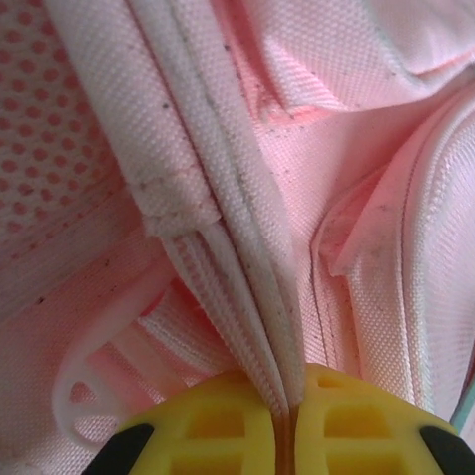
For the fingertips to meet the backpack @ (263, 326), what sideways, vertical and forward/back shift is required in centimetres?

0.4 centimeters left, 2.4 centimeters up, 1.0 centimeters back.

